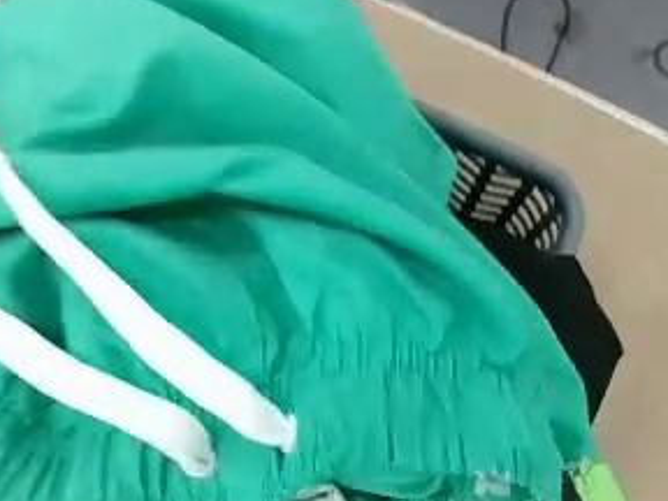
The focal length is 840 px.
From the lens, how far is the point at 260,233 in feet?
0.768

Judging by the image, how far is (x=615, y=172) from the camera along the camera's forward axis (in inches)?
18.64

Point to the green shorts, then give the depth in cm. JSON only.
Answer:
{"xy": [286, 251], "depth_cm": 23.1}

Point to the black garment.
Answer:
[583,339]

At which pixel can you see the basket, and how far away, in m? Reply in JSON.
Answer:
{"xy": [504, 184], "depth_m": 0.356}

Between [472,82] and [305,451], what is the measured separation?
328 millimetres

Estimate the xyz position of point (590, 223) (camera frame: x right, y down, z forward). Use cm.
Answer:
(14.7, -1.5, 46.6)

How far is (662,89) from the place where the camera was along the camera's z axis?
144.3 cm

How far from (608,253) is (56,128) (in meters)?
0.331

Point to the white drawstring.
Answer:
(45, 362)

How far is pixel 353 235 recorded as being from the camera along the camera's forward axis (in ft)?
0.765

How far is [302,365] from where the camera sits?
22.4 cm

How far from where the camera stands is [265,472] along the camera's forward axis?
0.210 meters

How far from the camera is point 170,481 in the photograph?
21.6 cm

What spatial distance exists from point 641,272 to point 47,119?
346mm

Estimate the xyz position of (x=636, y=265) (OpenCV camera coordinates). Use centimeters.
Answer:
(17.3, 0.8, 46.0)

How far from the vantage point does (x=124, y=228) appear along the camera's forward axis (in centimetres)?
22.5

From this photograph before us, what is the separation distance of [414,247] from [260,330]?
0.048 meters
